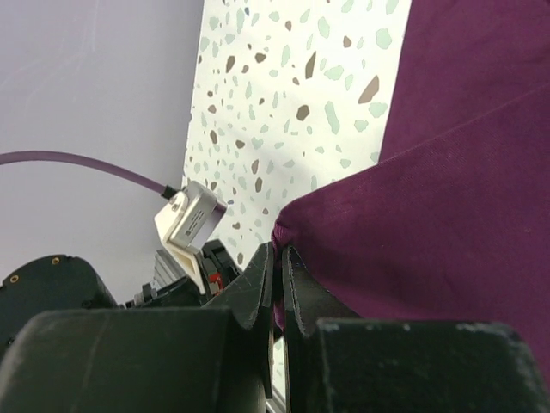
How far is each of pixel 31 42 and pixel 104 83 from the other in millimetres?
88

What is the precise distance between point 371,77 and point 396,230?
150 millimetres

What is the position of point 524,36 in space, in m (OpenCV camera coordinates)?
(0.147, -0.106, 0.202)

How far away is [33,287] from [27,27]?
1.147 ft

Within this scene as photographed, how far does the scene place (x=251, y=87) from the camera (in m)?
0.400

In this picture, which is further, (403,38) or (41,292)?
(403,38)

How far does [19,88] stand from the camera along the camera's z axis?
404mm

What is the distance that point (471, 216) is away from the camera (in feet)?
0.698

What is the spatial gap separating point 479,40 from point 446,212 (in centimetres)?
11.6

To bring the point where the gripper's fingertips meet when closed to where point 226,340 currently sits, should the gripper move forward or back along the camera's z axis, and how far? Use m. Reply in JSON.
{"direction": "back", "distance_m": 0.111}

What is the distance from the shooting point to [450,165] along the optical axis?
0.211m

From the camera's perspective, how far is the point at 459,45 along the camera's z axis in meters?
0.228

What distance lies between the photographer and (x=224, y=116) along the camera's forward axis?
17.65 inches

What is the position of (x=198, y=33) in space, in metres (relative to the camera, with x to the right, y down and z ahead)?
(-0.120, -0.257, 0.485)

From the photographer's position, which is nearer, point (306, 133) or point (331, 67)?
point (331, 67)

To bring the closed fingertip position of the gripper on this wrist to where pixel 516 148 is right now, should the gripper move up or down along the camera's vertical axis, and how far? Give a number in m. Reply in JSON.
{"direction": "up", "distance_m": 0.057}

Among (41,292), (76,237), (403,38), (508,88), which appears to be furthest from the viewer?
(76,237)

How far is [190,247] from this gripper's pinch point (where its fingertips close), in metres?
0.105

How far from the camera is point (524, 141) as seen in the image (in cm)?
20.3

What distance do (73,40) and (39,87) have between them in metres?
0.071

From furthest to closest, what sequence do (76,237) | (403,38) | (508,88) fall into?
(76,237) → (403,38) → (508,88)

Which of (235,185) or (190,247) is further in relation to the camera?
(235,185)

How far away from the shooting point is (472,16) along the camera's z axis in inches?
8.65

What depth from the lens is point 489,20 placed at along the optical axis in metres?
0.213

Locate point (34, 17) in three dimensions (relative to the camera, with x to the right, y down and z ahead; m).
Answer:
(-0.280, -0.220, 0.379)

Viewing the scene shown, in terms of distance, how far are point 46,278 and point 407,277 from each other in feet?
0.701

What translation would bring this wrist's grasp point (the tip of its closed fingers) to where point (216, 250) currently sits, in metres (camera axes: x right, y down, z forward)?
(-0.054, 0.015, 0.135)
